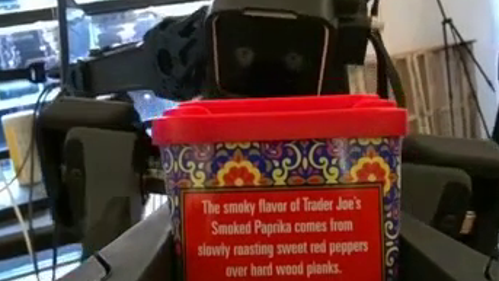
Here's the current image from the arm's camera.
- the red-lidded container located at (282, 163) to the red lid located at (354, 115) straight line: 1.5 centimeters.
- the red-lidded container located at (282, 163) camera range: 8.1 centimeters.
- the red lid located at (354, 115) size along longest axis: 4.4 centimeters.
